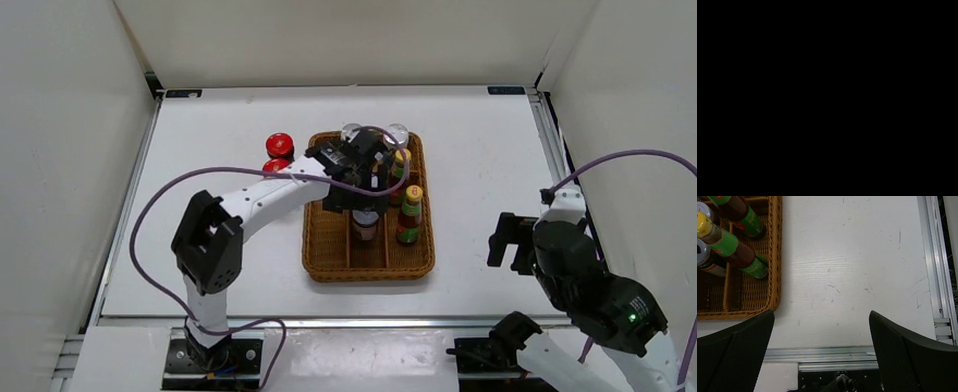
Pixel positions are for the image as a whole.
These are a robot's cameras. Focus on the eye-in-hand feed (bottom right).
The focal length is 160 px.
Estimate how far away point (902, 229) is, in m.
0.393
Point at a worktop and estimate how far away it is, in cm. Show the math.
Pixel: (860, 257)
Endpoints: (781, 272), (926, 268)
Size in pixels = √((926 − 781)² + (272 − 268)²) = 145 px
Physical size ≈ 34.9 cm
Depth = focal length × physical size ÷ size in pixels = 160 × 34.9 ÷ 145 = 38.5 cm
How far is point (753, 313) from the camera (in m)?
0.326
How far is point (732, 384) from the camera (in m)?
0.086
